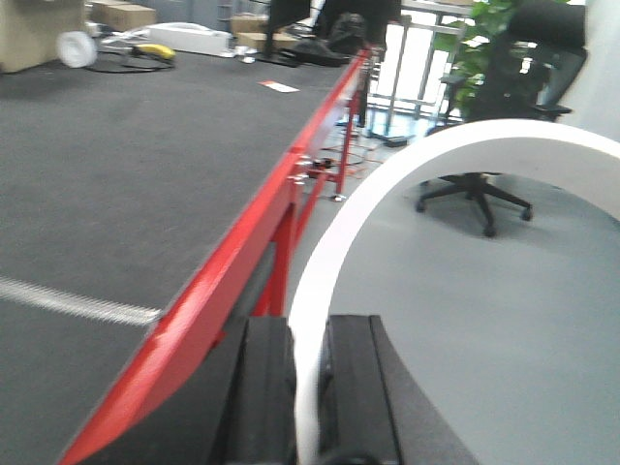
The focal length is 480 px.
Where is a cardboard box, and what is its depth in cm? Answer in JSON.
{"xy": [123, 16], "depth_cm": 191.2}
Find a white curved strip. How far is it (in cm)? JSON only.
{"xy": [572, 159], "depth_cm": 16.1}
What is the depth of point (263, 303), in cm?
92.9
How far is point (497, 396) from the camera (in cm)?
148.4
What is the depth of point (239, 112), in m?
1.31
